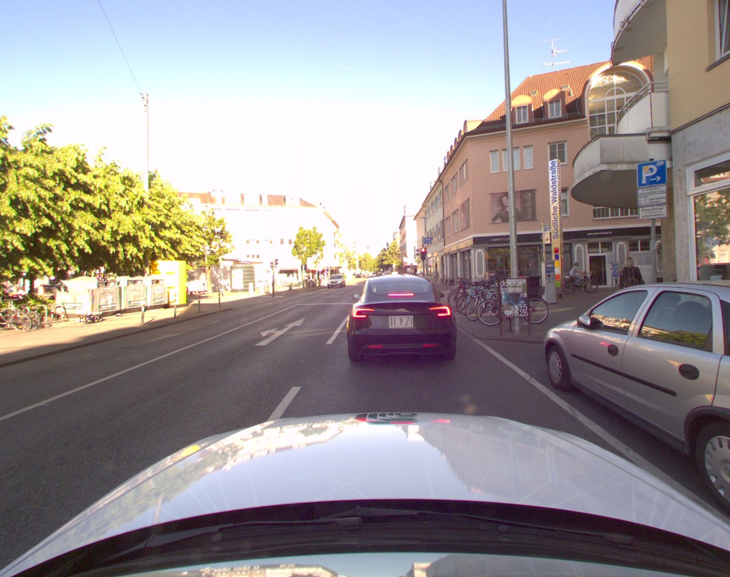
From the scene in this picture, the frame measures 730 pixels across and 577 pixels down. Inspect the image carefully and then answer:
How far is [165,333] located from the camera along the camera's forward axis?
38.2ft

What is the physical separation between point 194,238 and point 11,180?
957cm

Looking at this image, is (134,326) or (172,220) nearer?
(134,326)

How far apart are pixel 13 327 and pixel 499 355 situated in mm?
14633

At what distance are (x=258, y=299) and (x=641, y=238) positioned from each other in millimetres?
25516

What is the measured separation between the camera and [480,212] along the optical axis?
26.6 meters

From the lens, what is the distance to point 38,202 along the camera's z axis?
13271mm

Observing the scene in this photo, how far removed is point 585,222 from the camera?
23.9 m

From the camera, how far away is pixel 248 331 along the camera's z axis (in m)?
10.7

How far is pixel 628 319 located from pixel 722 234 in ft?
23.6

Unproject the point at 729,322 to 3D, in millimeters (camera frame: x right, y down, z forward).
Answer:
(2440, 223, 2424)

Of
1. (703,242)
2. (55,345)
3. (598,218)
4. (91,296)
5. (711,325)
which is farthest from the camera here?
(598,218)

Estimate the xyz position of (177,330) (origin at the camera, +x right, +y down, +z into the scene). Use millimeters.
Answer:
(-5937, 1286, 12361)

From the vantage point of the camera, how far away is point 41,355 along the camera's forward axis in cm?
892

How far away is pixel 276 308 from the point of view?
18.4 m

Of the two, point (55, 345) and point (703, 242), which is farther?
point (55, 345)

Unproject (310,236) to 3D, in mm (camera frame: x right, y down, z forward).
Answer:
(-6338, -6181, 44964)

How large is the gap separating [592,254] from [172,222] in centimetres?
2568

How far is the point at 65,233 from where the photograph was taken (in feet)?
48.2

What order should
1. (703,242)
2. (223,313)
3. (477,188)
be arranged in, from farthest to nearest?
(477,188), (223,313), (703,242)

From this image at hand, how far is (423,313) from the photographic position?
5797 millimetres

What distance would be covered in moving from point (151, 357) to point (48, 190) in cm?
1093

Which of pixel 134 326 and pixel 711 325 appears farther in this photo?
pixel 134 326
